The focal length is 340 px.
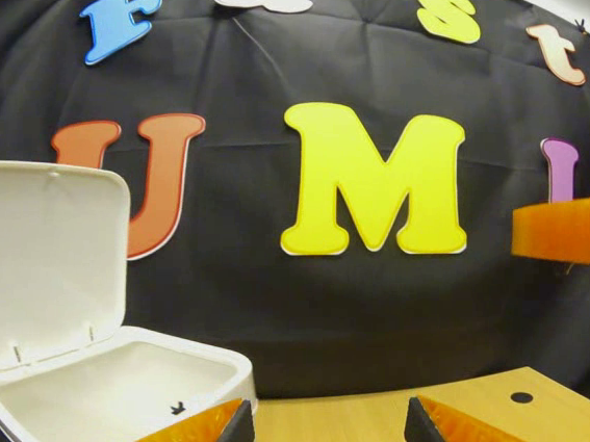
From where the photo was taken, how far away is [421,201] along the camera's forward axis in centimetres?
57.4

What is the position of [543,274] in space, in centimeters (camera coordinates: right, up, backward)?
(57.0, -12.0, -60.2)

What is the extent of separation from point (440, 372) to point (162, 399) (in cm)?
56.6

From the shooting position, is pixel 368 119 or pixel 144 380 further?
pixel 368 119

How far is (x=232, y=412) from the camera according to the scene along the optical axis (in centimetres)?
12.0

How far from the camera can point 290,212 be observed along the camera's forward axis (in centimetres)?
55.3

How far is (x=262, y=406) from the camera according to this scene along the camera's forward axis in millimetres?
551

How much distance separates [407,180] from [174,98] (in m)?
0.464

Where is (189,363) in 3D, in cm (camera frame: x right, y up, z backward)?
(-10.6, -15.1, -28.3)

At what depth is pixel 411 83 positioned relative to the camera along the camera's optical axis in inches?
23.68

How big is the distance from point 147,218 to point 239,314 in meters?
0.244

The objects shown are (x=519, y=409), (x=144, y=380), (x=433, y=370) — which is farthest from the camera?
(x=433, y=370)

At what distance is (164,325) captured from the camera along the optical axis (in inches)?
20.60

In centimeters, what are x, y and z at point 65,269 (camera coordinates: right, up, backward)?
(-21.0, -4.0, -24.6)

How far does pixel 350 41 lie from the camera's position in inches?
23.66

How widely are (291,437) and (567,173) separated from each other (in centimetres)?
86.5

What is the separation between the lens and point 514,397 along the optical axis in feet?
1.573

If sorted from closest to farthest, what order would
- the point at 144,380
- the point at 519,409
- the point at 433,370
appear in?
1. the point at 144,380
2. the point at 519,409
3. the point at 433,370

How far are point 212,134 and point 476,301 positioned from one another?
0.619 meters

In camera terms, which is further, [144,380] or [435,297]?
[435,297]

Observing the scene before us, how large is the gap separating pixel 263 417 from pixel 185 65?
2.548ft

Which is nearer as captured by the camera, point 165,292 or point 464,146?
point 165,292

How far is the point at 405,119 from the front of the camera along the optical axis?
1.932 feet
